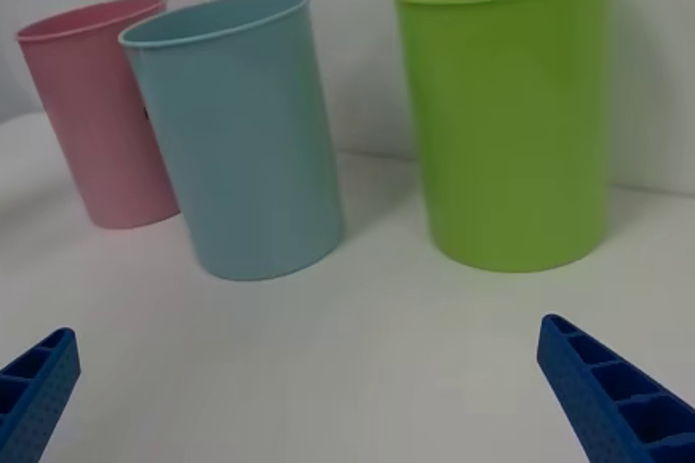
Side to side, the width of the light blue bin at pixel (x=240, y=134) is about 141 millimeters.
From where the picture was taken, the green bin at pixel (x=512, y=112) is about 416 millimeters away.
The longest side of the light blue bin at pixel (x=240, y=134) is approximately 267 millimeters.
